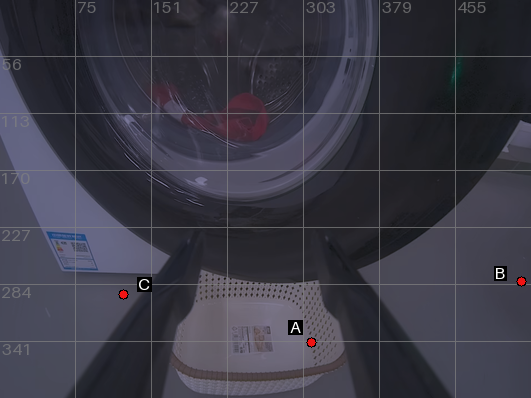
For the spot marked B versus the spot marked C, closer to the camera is the spot marked C.
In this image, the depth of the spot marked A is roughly 513 millimeters.
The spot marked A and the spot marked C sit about 378 millimeters from each other.
